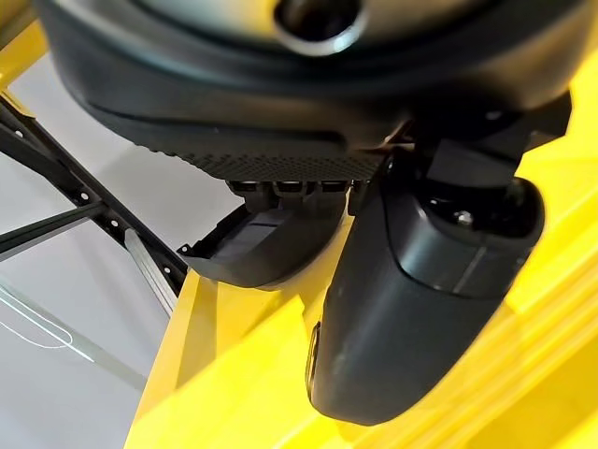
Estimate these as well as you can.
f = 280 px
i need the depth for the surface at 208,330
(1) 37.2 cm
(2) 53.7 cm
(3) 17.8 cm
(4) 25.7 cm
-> (3) 17.8 cm
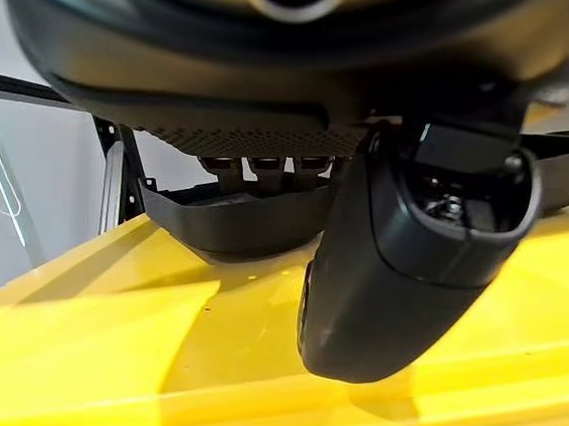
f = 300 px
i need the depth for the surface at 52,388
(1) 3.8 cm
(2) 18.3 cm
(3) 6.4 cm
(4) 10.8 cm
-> (4) 10.8 cm
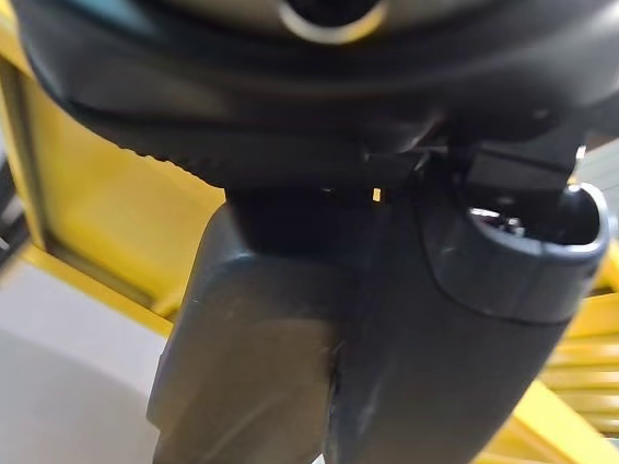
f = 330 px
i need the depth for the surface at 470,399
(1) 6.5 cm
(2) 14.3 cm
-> (1) 6.5 cm
